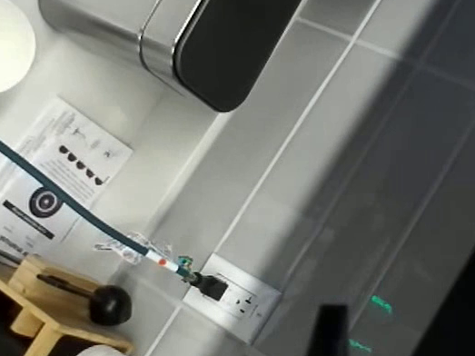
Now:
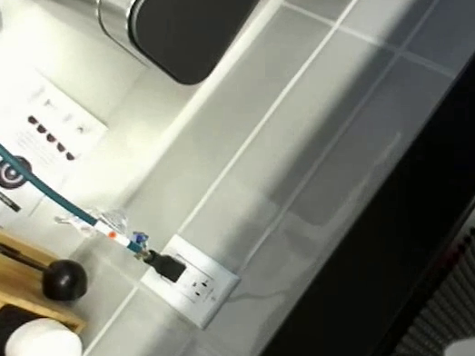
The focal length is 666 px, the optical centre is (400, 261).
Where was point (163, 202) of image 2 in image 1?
[197, 222]
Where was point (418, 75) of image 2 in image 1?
[439, 88]
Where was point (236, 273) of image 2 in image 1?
[279, 289]
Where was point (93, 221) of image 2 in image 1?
[143, 249]
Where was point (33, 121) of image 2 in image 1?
[64, 150]
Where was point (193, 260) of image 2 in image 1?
[234, 278]
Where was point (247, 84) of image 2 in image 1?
[269, 102]
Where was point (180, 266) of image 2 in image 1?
[222, 285]
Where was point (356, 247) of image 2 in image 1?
[469, 292]
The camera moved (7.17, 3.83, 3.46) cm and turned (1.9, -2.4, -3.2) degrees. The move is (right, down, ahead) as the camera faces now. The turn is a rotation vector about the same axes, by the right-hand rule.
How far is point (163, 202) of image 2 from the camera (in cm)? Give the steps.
In image 1: (197, 222)
Lens distortion: small
Corrected for the turn = (197, 222) rotated by (-1.9, 2.4, 3.2) degrees = (229, 234)
Disparity in x = 229 - 163 = 66 px
Pixels from centre = 229 - 400 = -171 px
Depth = (focal length * move right - pixels from centre * move ahead) / disparity = (666 * 7.17 - (-171) * 3.46) / 66 = (4775.22 - (-591.66)) / 66 = 5366.88 / 66 = 81.3 cm
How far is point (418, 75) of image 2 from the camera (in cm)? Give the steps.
In image 1: (439, 88)
Lens distortion: small
Corrected for the turn = (439, 88) rotated by (-1.9, 2.4, 3.2) degrees = (476, 114)
Disparity in x = 476 - 418 = 58 px
Pixels from centre = 476 - 400 = 76 px
Depth = (focal length * move right - pixels from centre * move ahead) / disparity = (666 * 7.17 - 76 * 3.46) / 58 = (4775.22 - 262.96) / 58 = 4512.26 / 58 = 77.8 cm
